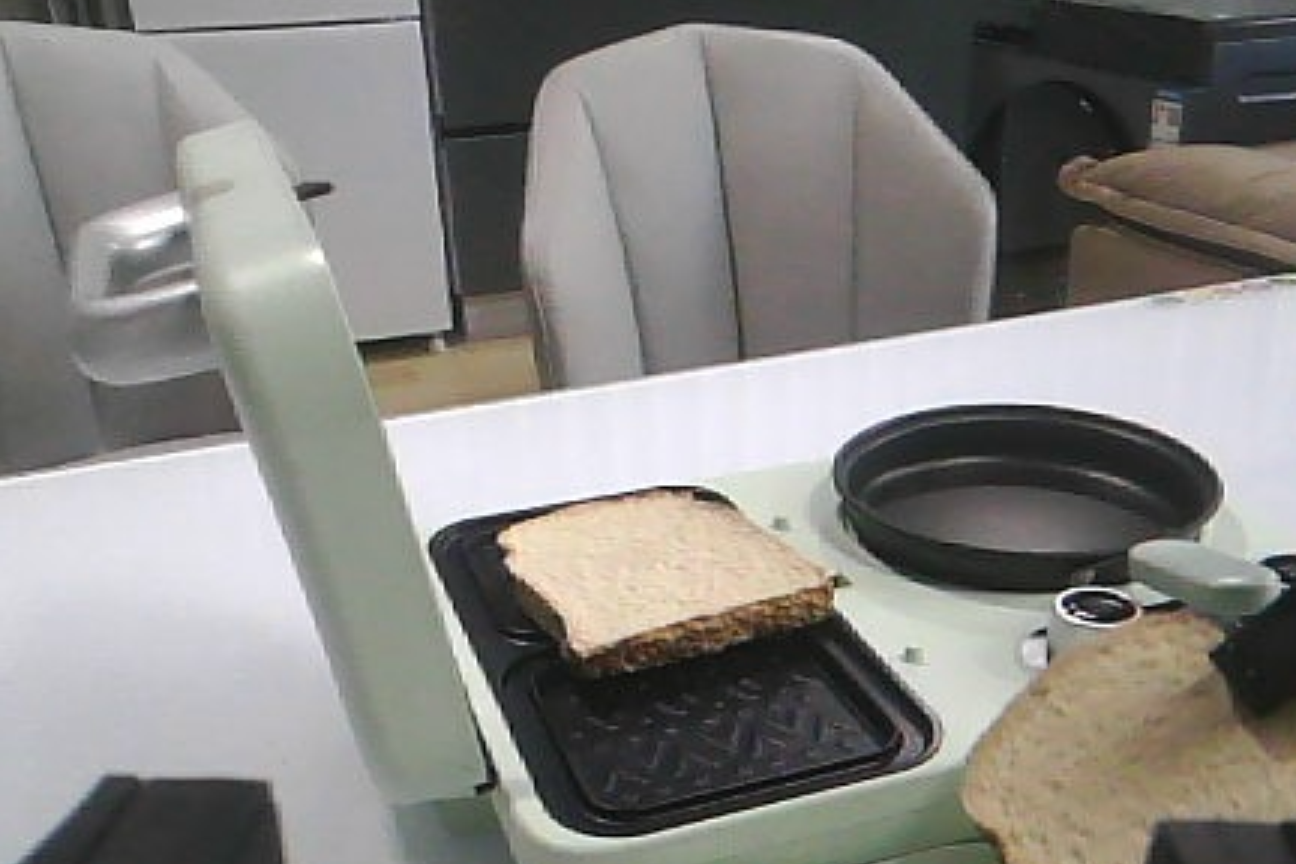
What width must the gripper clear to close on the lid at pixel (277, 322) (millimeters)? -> Around 31mm across.
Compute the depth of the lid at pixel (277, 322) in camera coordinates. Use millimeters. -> Roughly 352mm from the viewpoint.
